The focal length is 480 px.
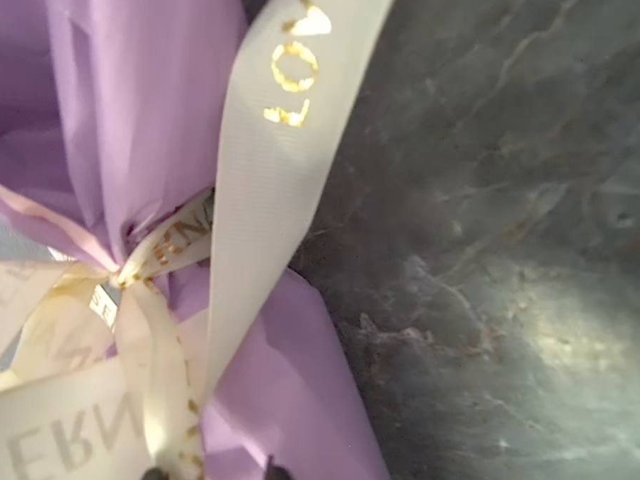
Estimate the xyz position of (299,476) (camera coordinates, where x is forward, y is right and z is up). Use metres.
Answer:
(0.106, -0.006, -0.047)

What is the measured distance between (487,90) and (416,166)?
0.02m

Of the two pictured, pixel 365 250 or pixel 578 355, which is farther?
pixel 365 250

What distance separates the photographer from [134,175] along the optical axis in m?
0.09

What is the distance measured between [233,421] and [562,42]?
9.4 centimetres

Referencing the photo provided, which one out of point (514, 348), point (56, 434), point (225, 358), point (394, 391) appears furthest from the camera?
point (394, 391)

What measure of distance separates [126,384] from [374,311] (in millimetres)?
73

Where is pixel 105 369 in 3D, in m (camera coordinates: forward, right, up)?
(0.092, -0.045, -0.025)

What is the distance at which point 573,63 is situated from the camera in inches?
3.81

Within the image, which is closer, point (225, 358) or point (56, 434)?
point (56, 434)

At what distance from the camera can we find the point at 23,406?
3.04 inches

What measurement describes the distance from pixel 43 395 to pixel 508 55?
0.11 metres

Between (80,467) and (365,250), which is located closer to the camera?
(80,467)

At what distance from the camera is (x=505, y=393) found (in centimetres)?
12.8

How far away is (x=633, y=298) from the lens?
106 mm

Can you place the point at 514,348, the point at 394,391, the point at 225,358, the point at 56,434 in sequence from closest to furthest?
the point at 56,434 < the point at 225,358 < the point at 514,348 < the point at 394,391

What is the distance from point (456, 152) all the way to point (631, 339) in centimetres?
4.7

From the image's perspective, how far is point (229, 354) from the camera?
0.341 ft

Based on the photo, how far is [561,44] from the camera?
9.7cm

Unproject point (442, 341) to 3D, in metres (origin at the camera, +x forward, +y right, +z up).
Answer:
(0.133, 0.029, -0.024)

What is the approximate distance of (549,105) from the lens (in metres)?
0.10

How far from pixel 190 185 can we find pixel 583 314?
86 mm

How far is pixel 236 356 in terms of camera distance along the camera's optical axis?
0.11 m
